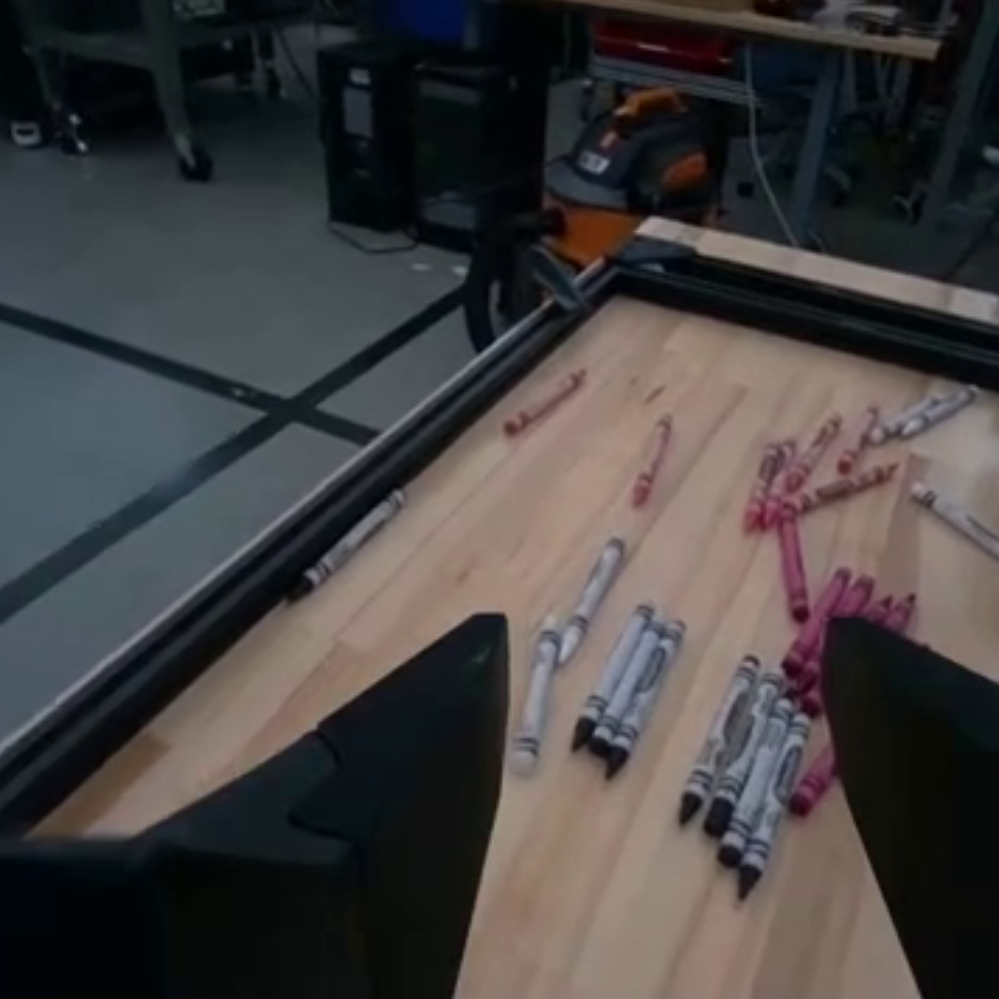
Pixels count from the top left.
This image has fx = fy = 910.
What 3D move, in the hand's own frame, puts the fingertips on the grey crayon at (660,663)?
1.5 cm right / 14.7 cm down / 25.5 cm forward.

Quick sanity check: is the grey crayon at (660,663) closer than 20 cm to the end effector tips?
No.

